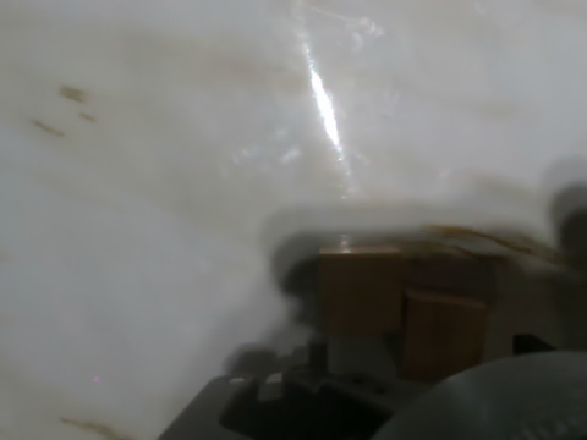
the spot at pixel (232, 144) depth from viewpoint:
9 inches
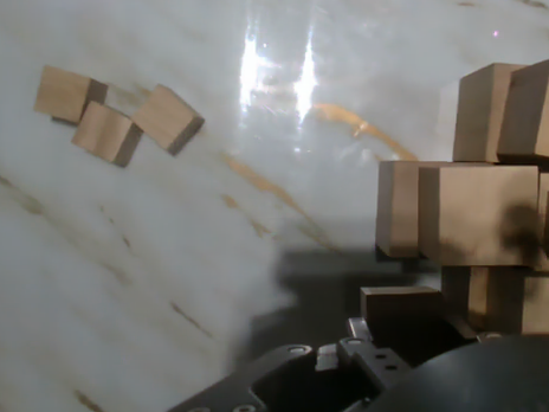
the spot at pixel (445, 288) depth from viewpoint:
14 inches
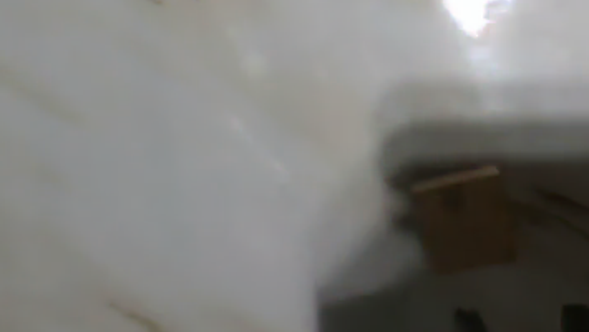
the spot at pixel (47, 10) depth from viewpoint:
11 inches
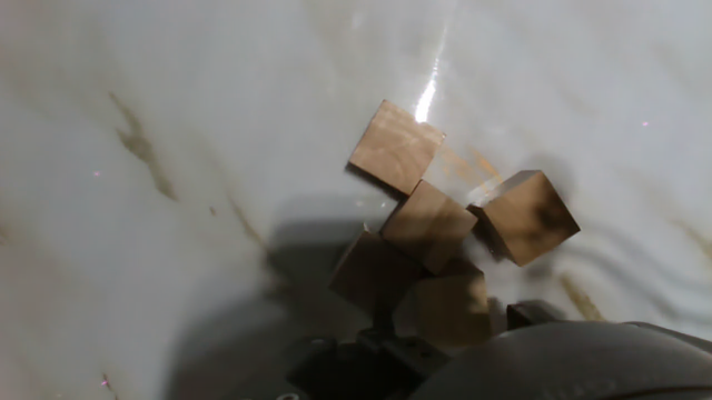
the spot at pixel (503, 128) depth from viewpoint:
9 inches
